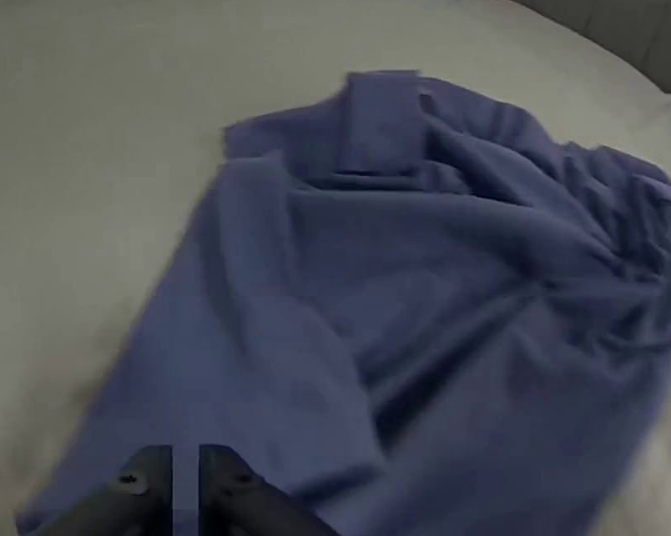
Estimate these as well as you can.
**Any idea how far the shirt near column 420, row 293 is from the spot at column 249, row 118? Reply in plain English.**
Straight-line distance, the shirt near column 420, row 293 to the spot at column 249, row 118: 163 mm.

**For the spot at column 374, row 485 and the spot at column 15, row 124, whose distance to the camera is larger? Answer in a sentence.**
Of the pair the spot at column 374, row 485 and the spot at column 15, row 124, the one farther out is the spot at column 15, row 124.

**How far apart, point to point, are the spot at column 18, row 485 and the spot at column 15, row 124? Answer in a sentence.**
The 3D distance between the spot at column 18, row 485 and the spot at column 15, row 124 comes to 245 mm.

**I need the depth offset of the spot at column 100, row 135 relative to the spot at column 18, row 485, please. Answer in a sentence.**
Measured from the camera, the spot at column 100, row 135 sits behind the spot at column 18, row 485 by 141 mm.

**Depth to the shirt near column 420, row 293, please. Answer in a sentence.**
The camera is separated from the shirt near column 420, row 293 by 254 mm.

